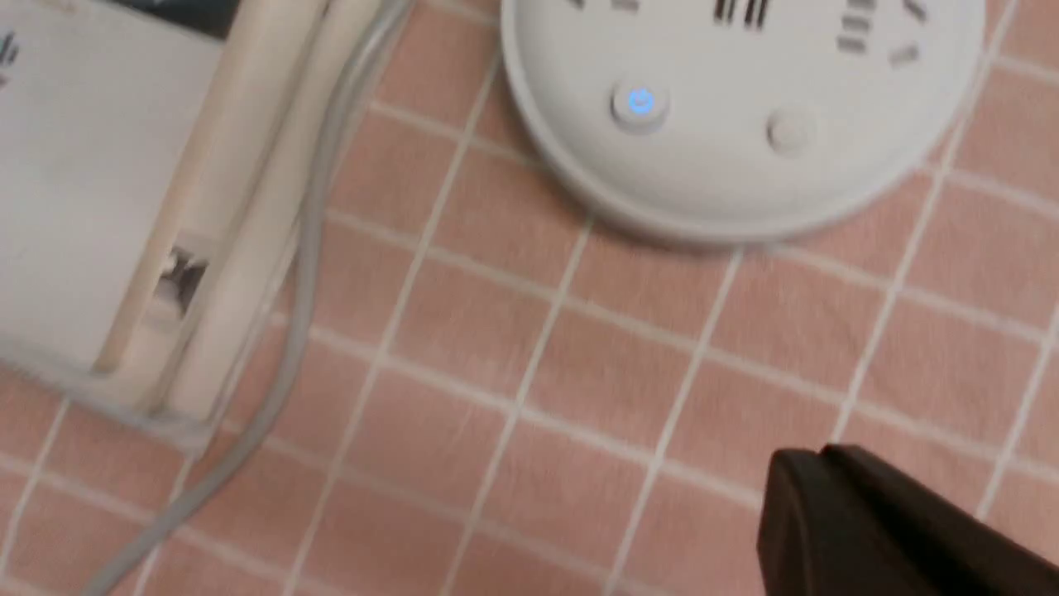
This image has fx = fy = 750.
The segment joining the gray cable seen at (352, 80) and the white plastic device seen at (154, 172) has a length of 65 mm.
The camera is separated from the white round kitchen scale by 210 mm.
